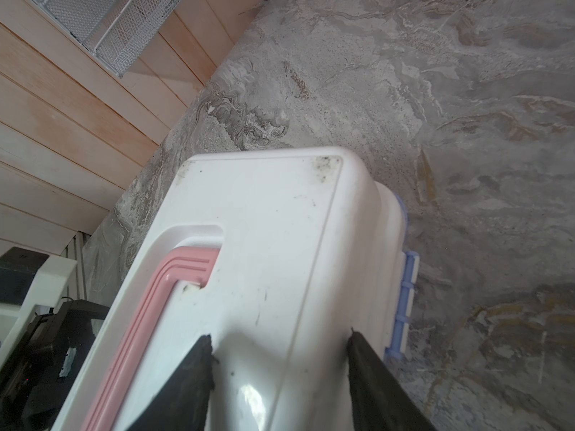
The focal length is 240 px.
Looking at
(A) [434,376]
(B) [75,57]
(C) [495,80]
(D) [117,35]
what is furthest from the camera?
(B) [75,57]

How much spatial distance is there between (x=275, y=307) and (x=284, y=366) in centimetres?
1.8

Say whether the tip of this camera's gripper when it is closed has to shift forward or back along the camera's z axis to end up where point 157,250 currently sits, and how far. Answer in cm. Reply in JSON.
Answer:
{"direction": "forward", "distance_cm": 5.3}

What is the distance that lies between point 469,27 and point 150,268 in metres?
0.36

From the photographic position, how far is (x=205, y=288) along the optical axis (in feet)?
0.36

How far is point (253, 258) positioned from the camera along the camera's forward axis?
10.3 cm

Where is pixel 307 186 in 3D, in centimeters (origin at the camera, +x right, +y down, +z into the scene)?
(0.8, -1.2, 10.4)

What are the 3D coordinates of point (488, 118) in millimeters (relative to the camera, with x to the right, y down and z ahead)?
(166, -76, 208)

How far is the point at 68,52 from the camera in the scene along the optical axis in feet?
1.41

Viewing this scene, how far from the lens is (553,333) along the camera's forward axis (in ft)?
0.47

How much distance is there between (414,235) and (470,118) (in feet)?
0.36

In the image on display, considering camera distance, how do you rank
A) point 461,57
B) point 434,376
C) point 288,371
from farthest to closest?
point 461,57 > point 434,376 > point 288,371

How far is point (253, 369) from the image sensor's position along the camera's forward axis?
0.08 metres

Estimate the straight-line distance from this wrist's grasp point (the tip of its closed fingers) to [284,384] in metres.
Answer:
0.02

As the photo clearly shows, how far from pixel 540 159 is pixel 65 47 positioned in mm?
697

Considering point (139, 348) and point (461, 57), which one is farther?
point (461, 57)

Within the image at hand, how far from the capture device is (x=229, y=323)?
96 mm

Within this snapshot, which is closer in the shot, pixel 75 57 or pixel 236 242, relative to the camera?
pixel 236 242

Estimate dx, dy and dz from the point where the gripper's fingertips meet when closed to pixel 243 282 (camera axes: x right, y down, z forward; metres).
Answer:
(-0.012, -0.023, 0.005)

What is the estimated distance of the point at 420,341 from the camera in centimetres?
17.0

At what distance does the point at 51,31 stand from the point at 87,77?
0.08 metres

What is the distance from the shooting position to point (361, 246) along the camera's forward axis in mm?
98

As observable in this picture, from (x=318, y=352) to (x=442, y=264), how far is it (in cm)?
14.5

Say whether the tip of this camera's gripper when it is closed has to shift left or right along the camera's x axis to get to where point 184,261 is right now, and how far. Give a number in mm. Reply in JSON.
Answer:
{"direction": "left", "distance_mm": 50}

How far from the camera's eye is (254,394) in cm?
8.0

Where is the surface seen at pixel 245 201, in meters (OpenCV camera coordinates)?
(-0.022, -0.007, 0.120)

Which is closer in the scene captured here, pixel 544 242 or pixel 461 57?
pixel 544 242
